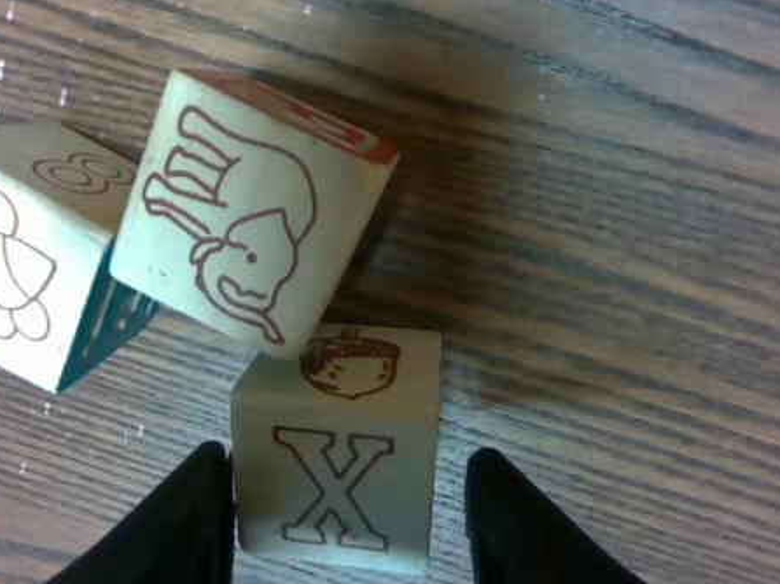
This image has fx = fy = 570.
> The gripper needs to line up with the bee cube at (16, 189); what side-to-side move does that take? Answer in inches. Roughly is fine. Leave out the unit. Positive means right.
-2
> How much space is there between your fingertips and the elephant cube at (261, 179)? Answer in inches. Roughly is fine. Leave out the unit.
2
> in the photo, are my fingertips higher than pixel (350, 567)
yes
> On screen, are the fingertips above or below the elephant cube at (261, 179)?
below
